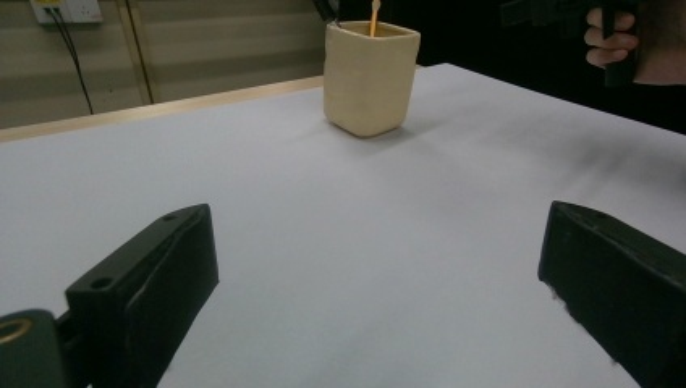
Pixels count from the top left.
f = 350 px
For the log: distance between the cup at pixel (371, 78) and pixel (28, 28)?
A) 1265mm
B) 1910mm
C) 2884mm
A
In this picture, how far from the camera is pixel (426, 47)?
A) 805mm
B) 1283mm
B
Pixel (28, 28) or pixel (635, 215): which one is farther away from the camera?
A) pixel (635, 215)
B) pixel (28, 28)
B
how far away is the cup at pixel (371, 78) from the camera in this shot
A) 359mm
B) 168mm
A
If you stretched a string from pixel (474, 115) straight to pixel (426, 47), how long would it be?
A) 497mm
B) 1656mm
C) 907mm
C
